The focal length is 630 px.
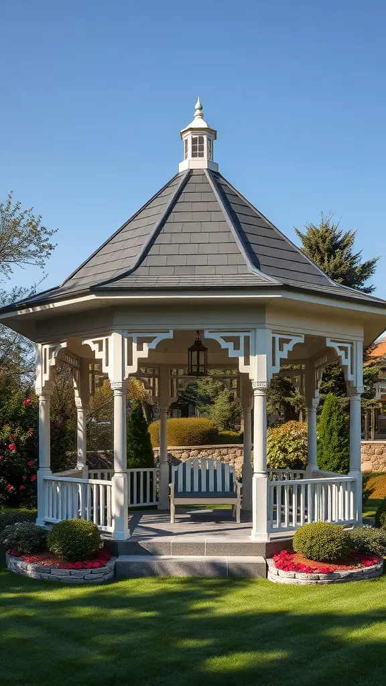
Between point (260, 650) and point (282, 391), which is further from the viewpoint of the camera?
point (282, 391)

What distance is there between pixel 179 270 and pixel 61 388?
41.3 ft

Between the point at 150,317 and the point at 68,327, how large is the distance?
1488mm

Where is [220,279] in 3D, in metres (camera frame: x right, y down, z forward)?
(0.35, -0.80, 7.91)

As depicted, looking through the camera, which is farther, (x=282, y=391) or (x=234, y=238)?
(x=282, y=391)

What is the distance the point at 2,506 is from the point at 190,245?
24.3 ft

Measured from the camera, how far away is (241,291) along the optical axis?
7.72 meters

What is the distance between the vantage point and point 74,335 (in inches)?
352

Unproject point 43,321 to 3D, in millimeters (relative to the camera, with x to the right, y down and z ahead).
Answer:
(-2252, -327, 9461)

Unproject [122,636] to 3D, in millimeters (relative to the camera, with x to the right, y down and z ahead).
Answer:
(-619, 2595, 5559)

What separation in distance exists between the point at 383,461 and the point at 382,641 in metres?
19.3

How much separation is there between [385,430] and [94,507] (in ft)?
108

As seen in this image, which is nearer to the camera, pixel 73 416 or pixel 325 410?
pixel 325 410

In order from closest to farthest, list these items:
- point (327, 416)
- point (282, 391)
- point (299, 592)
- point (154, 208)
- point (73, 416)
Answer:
1. point (299, 592)
2. point (154, 208)
3. point (327, 416)
4. point (73, 416)
5. point (282, 391)

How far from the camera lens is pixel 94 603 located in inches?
259

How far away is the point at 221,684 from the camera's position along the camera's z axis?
4.56m

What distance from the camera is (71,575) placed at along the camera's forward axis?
7.47m

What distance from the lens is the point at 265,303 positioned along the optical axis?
8078 mm

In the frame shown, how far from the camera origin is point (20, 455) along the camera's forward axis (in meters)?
12.7

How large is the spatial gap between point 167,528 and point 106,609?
2938 millimetres

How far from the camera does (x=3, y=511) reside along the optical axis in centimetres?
1216

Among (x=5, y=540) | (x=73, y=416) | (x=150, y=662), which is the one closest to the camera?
(x=150, y=662)

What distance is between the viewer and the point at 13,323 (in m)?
9.79
